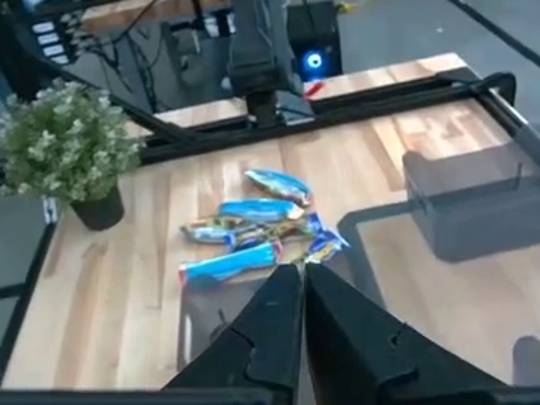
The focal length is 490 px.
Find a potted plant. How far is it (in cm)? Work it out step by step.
Location: (71, 149)
Opposite edges: (0, 131), (131, 169)
Size in the image = sqrt((131 - 0)^2 + (169 - 131)^2) = 136 px
True size: about 17.4 cm
Depth = focal length * true size / size in the image = 490 * 17.4 / 136 = 62.7 cm
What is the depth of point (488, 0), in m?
3.313
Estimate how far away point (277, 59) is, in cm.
81.6
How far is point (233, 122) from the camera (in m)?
0.889
